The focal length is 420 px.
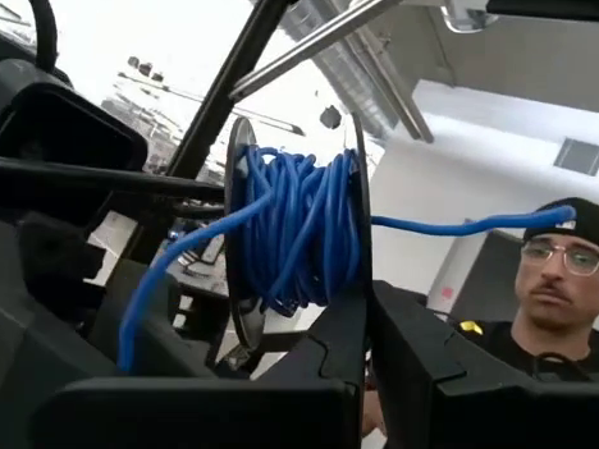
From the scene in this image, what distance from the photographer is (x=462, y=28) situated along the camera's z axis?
2.044 metres

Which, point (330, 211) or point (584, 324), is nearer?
point (330, 211)

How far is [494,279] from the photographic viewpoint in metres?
3.258

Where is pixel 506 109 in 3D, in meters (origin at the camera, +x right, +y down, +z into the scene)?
(1.740, -0.970, 3.375)

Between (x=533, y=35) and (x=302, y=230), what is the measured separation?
10.991ft

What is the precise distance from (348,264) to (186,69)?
3806 millimetres

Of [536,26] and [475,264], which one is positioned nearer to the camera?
[536,26]

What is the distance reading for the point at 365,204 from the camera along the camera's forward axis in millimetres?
108

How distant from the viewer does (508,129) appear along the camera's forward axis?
131.58 inches

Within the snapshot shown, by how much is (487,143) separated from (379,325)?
3.738 meters

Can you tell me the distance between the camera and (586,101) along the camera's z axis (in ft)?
9.787

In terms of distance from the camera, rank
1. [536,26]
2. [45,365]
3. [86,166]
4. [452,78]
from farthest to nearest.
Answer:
[452,78] → [536,26] → [86,166] → [45,365]

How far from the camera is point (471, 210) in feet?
11.042

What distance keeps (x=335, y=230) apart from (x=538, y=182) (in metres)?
3.582

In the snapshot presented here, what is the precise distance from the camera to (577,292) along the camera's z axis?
64.7cm

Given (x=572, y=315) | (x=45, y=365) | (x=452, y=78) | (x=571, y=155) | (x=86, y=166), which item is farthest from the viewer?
(x=452, y=78)

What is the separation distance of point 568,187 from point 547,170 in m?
0.206

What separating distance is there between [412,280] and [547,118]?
1.711m

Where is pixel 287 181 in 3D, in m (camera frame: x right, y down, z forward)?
(-0.003, -0.013, 0.121)

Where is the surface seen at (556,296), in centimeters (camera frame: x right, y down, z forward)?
(42.5, 11.9, 65.7)

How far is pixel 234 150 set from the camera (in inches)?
5.02

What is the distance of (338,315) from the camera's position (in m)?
0.081

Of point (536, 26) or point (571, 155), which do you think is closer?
point (536, 26)
